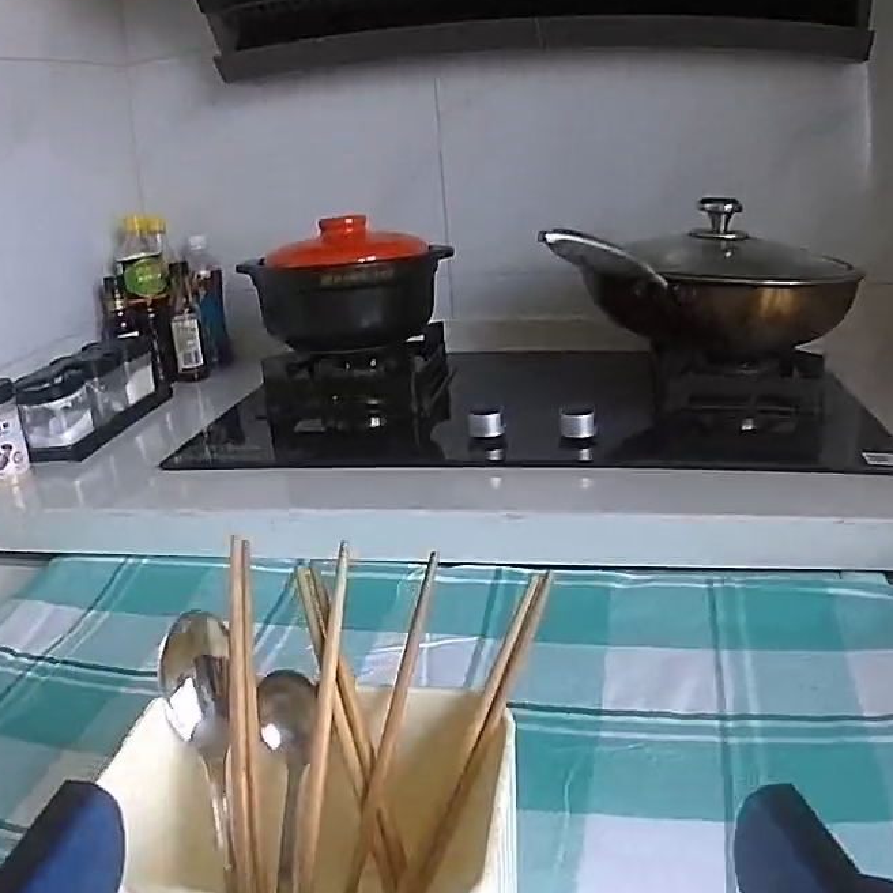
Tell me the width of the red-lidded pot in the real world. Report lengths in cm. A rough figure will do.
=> 20
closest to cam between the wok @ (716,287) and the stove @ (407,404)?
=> wok
